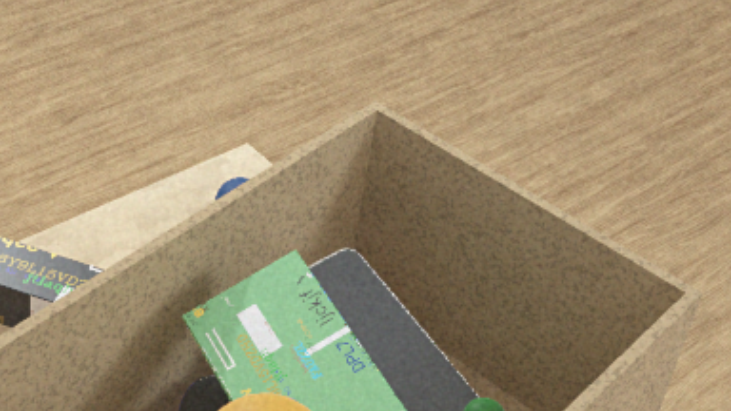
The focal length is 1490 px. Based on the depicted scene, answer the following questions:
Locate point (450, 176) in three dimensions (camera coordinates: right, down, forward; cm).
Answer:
(5.7, -2.0, 101.2)

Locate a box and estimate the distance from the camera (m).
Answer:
[330,377], 0.866 m

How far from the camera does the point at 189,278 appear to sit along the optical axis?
94.1cm

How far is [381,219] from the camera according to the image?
1.077 metres

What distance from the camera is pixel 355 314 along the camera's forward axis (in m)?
0.986

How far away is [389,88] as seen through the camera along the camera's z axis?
2889 millimetres

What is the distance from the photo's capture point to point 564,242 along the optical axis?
0.972 metres

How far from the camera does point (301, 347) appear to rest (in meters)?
0.882

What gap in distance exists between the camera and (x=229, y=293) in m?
0.914

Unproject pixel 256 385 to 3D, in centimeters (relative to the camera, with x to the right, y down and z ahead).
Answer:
(-6.4, 10.4, 87.3)

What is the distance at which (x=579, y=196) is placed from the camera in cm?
270.9
